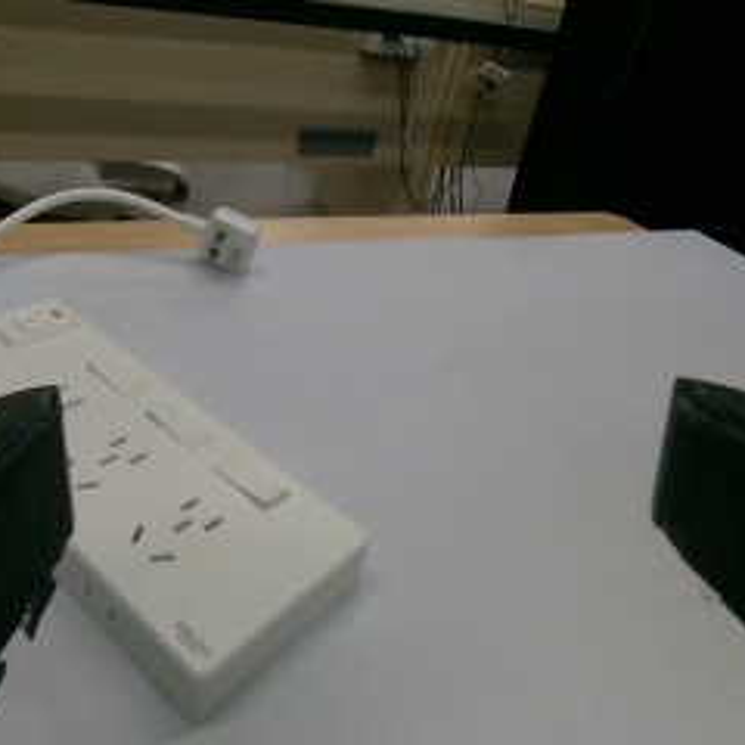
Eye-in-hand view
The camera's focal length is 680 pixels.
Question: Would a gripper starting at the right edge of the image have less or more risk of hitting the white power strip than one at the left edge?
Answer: less

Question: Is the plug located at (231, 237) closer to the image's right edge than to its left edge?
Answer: no

